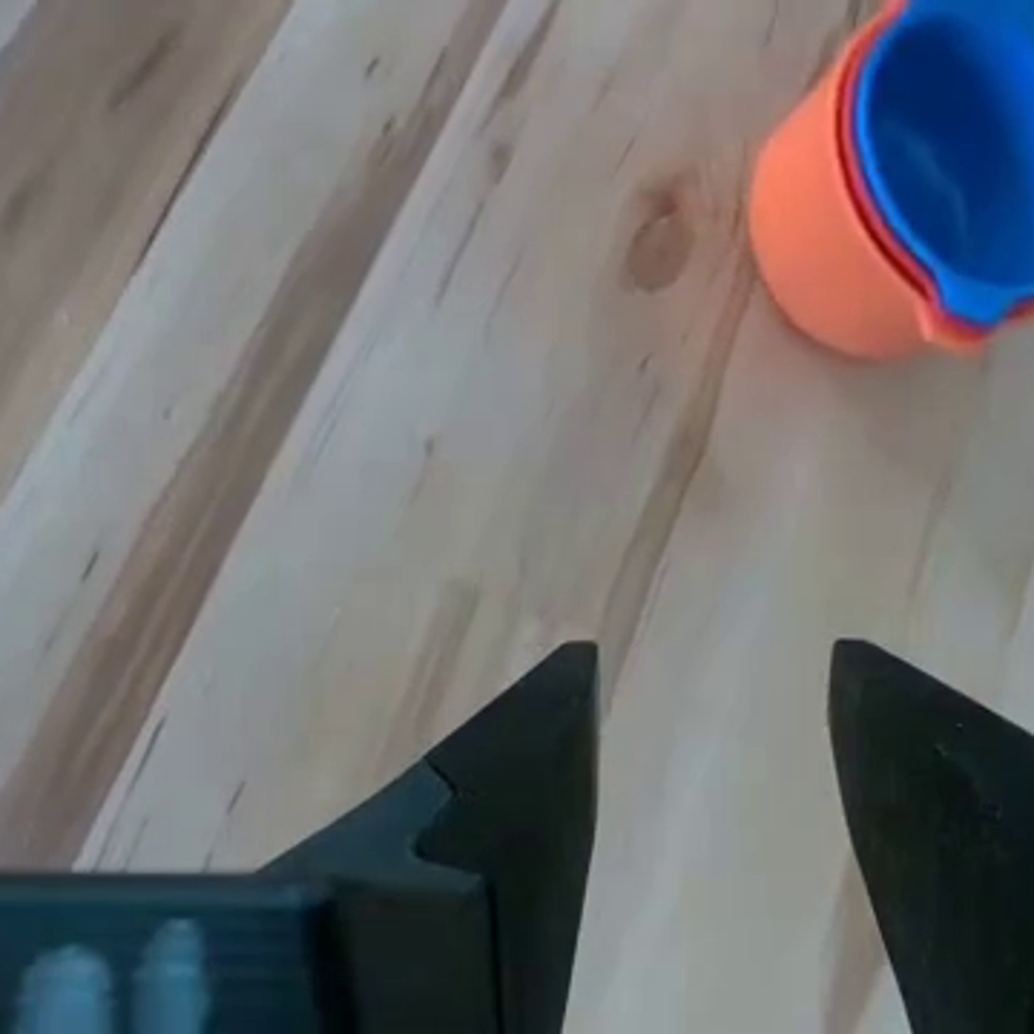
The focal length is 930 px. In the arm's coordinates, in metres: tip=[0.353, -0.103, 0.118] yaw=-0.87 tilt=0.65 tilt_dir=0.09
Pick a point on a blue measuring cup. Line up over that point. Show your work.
Blue measuring cup: pixel (975, 147)
Going straight down, the gripper lands at: (472, 686)
Offset right in the image ≈ 0.130 m
Offset up in the image ≈ 0.151 m
Image right, in the arm's axes = (cos(yaw), sin(yaw)) = (cos(-0.87), sin(-0.87)) = (0.645, -0.764)
Image up, in the arm's axes = (-sin(yaw), cos(yaw)) = (0.764, 0.645)
Move = offset right × image right + offset up × image up = 0.130 × (0.645, -0.764) + 0.151 × (0.764, 0.645) = (0.199, -0.002) m
Goal = tip + move = (0.353, -0.103) + (0.199, -0.002) = (0.552, -0.105) m
Distance to move = √(0.199² + (-0.002)²) = 0.199 m
Lined up already (within 0.02 m)? 0.199 ≥ 0.02, so no
